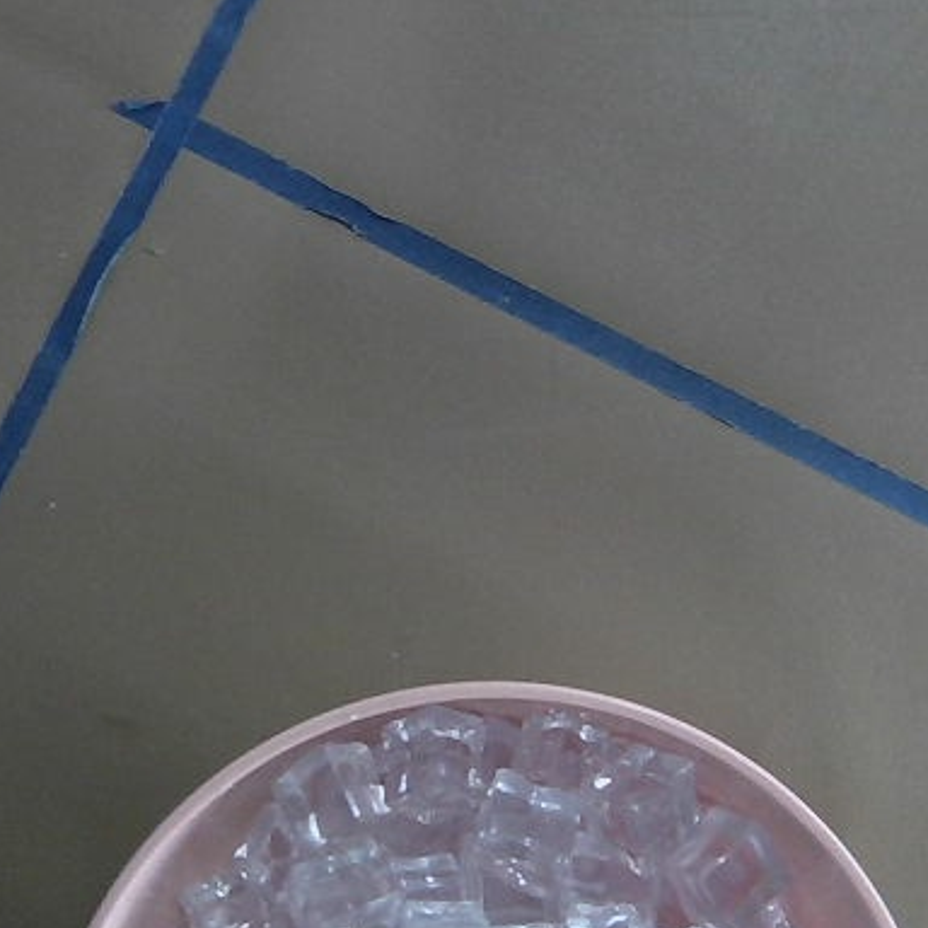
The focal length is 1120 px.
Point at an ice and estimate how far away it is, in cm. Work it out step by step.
Position in the image: (723, 876)
Endpoints: (685, 845), (767, 901)
Size in pixels = sqrt((767 - 685)^2 + (901 - 845)^2) = 99 px
True size: about 2.6 cm
Depth = focal length * true size / size in pixels = 1120 * 2.6 / 99 = 29.4 cm
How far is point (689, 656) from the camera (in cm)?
34.9
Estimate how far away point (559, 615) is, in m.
0.348
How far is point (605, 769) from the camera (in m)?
0.291
